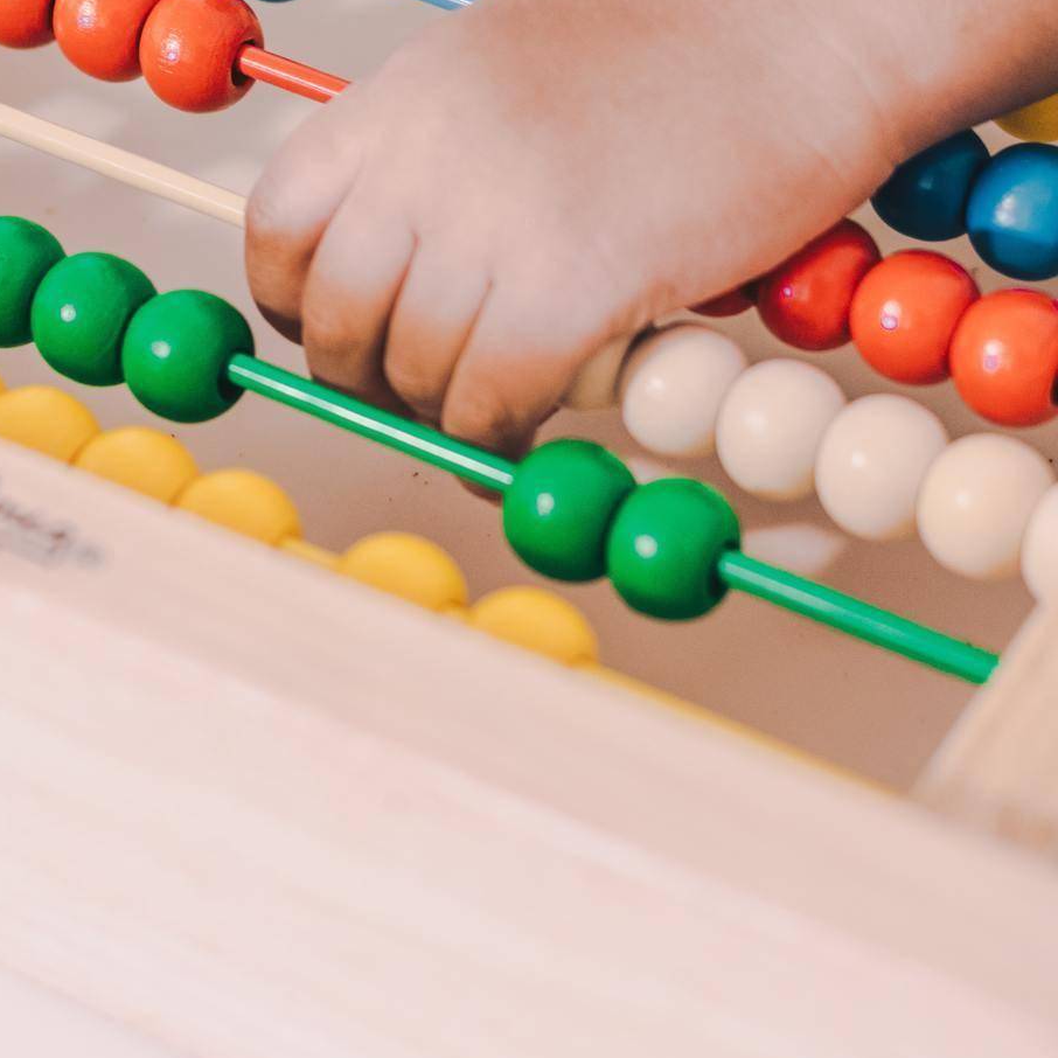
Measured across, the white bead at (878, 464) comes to 2 centimeters.
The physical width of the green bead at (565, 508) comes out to 2 centimeters.
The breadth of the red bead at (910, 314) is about 2 centimeters.
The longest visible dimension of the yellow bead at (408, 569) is 2 centimeters.
